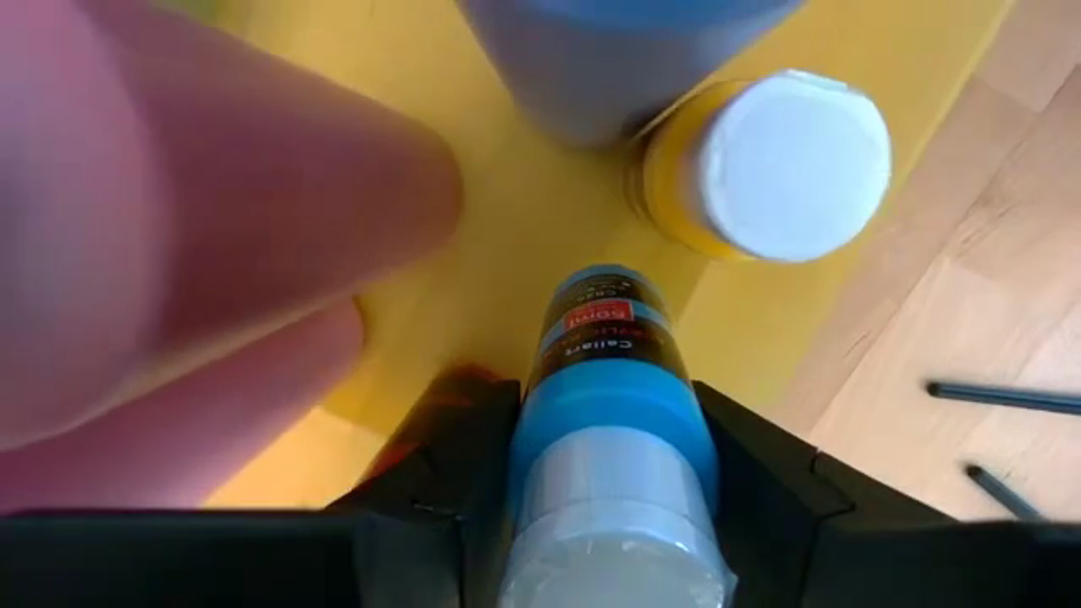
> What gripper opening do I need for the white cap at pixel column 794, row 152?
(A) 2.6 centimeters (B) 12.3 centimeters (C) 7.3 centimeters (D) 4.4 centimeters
(A) 2.6 centimeters
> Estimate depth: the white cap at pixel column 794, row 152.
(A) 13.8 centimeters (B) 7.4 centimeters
(B) 7.4 centimeters
